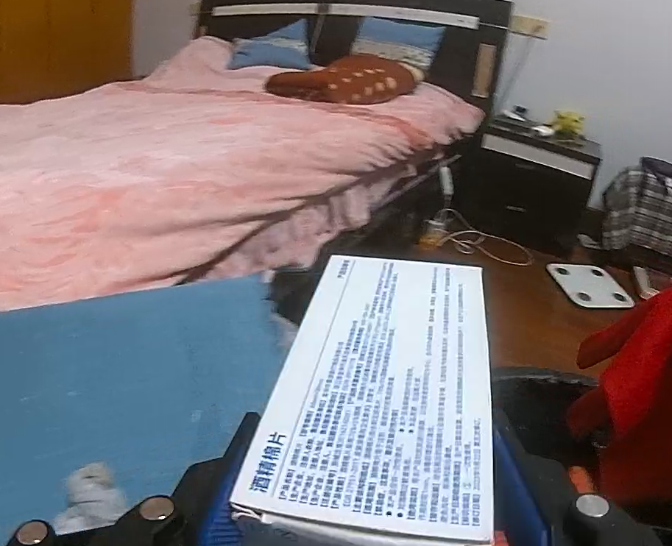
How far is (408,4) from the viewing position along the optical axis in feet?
6.233

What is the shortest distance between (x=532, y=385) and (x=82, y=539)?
39.4 centimetres

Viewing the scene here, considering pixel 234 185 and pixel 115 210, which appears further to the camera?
pixel 234 185

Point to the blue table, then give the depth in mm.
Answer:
(43, 375), 356 mm

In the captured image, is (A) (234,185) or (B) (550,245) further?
(B) (550,245)

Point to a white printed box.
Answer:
[388,405]

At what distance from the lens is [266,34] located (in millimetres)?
2309

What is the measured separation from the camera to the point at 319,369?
4.44 inches

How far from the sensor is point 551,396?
38.1cm

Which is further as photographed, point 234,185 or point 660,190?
point 660,190

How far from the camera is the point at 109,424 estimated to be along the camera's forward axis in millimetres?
320

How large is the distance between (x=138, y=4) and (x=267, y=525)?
12.437 ft

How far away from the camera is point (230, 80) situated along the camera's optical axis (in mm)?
1871

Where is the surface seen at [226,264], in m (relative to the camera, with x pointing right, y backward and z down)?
(-0.202, -0.816, -0.017)

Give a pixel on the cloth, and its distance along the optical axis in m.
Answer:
(661, 390), 0.132 m

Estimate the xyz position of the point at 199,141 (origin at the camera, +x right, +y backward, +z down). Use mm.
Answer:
(-306, -945, -293)

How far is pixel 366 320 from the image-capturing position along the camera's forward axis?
128 mm

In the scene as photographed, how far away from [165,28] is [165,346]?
3.198 meters

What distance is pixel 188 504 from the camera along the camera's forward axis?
78mm

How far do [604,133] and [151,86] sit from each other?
206.7 cm
